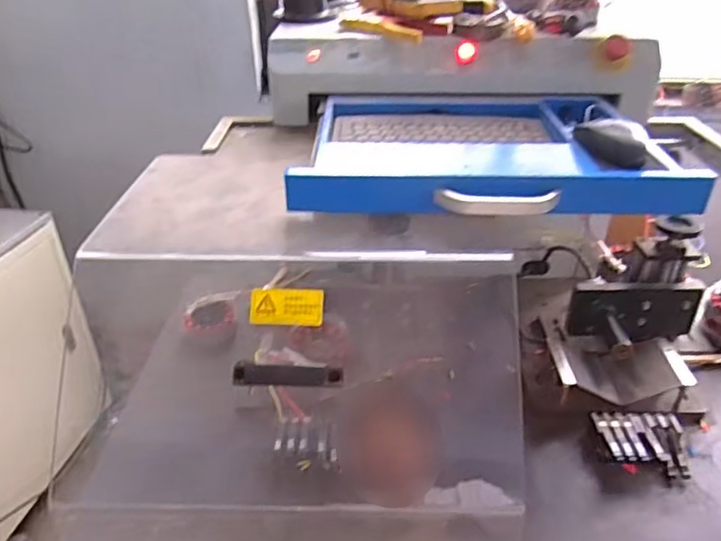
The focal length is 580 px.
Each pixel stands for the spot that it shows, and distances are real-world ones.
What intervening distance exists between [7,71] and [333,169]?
1.517 m

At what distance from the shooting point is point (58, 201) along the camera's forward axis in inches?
73.78

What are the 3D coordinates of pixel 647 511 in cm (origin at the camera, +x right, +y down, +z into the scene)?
(34.4, 28.9, 69.2)

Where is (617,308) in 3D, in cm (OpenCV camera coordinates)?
(38.4, 5.7, 86.6)

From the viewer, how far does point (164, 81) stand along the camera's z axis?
1.672m

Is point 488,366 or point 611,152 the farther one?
point 488,366

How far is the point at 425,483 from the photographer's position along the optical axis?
1002mm

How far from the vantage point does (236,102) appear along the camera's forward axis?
164.8 centimetres

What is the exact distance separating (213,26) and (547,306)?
46.68 inches

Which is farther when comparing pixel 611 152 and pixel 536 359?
pixel 536 359

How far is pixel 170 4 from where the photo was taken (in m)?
1.584

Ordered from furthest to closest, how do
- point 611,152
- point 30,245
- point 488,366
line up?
point 30,245 > point 488,366 > point 611,152

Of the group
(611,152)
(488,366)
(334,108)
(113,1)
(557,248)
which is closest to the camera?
(611,152)

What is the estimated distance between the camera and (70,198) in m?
1.827

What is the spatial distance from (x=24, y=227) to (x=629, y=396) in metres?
1.394

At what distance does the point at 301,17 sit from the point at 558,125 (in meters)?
0.485

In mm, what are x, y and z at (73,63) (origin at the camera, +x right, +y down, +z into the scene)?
(-831, -600, 1674)

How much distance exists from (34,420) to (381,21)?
1.273 metres

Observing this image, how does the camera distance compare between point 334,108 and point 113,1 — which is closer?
point 334,108

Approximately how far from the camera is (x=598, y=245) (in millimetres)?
1027

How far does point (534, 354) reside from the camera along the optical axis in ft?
3.045

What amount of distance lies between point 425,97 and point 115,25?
3.814ft

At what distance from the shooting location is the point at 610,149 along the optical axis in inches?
27.04
